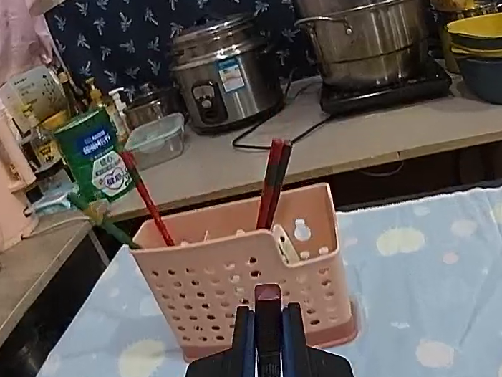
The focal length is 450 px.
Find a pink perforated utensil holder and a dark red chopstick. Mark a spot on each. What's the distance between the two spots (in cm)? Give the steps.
Pink perforated utensil holder: at (204, 277), depth ≈ 38.6 cm
Dark red chopstick: at (280, 148), depth ≈ 31.9 cm
Difference in the image plane ≈ 12.3 cm
Depth difference = 38.6 - 31.9 = 6.7 cm
Distance = √(difference in the image plane² + depth difference²) = √(12.3² + 6.7²) = 14.0 cm
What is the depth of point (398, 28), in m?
0.81
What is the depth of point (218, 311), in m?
0.41
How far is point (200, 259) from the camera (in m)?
0.38
